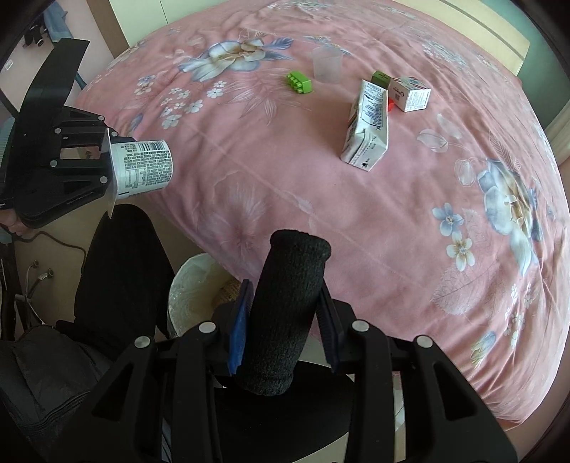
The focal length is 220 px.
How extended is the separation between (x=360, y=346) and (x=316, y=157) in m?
0.200

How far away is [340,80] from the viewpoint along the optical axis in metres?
0.292

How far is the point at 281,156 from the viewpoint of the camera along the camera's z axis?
224 mm

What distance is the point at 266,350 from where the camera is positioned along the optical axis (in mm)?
88

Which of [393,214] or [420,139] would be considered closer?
[393,214]

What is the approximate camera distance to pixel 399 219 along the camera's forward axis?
0.200m

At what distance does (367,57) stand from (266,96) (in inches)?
10.48

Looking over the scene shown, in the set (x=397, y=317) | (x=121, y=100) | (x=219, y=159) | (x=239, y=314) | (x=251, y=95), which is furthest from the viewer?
(x=121, y=100)

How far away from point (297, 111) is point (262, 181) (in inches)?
4.69

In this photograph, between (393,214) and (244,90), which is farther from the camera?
(244,90)

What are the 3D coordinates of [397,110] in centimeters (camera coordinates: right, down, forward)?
(18.1, -19.2, 26.9)

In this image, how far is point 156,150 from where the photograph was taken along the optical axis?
0.520ft

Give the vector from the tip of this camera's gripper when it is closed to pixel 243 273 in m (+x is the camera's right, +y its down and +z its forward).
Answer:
(-0.056, 0.020, 0.174)

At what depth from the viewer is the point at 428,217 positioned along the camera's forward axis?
0.200m

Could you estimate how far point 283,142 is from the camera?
231 millimetres

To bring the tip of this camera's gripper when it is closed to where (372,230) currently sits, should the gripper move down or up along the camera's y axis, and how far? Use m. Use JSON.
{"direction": "up", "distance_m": 0.039}

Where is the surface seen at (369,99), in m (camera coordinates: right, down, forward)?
(0.104, -0.160, 0.210)

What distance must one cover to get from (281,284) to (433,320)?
193 mm

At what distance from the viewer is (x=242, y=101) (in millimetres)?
263

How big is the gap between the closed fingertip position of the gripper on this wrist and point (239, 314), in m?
0.049

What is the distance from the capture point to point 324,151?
230mm

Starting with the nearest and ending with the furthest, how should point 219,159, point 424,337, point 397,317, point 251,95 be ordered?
point 424,337 → point 397,317 → point 219,159 → point 251,95

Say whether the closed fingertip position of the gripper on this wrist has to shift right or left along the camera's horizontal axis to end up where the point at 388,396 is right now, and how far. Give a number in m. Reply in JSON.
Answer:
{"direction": "right", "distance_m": 0.028}

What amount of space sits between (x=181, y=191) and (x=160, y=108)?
16.6 cm

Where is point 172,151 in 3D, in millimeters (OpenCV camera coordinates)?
(-146, -109, 249)

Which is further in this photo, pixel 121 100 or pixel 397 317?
pixel 121 100

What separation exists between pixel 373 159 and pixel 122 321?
469 millimetres
